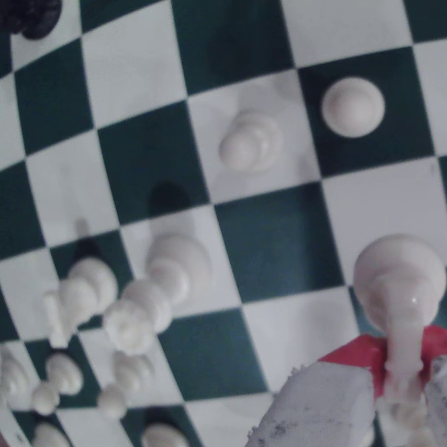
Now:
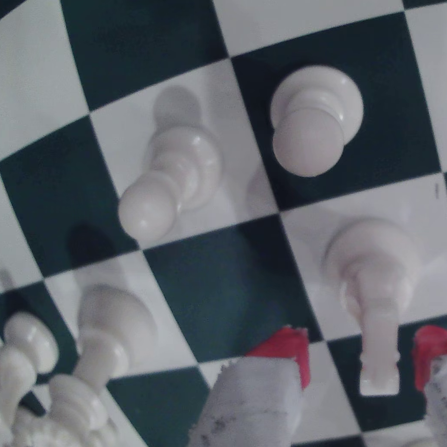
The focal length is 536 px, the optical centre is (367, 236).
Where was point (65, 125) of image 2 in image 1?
[165, 105]
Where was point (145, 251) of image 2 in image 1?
[216, 205]
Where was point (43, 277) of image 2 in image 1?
[120, 225]
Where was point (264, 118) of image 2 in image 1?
[316, 111]
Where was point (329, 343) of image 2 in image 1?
[349, 287]
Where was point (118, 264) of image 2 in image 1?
[190, 216]
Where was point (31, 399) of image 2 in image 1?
[76, 348]
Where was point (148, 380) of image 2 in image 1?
[195, 323]
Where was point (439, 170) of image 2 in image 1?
[434, 154]
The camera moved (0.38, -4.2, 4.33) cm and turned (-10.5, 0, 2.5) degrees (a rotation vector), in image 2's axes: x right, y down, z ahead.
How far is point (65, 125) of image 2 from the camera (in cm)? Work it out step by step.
In image 1: (165, 105)
Lens distortion: too large to triangulate
Estimated depth ~ 10.5 cm
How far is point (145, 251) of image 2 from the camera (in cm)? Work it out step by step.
In image 1: (216, 205)
Lens distortion: too large to triangulate
Estimated depth ~ 12.1 cm
